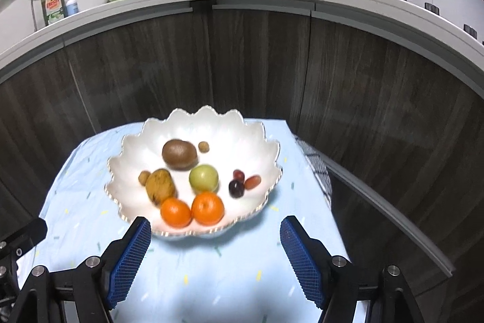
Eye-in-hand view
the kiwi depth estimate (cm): 35.9
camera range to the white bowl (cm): 42.9
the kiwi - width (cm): 6.3
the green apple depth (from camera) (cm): 31.5
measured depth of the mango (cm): 31.3
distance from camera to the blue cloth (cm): 23.7
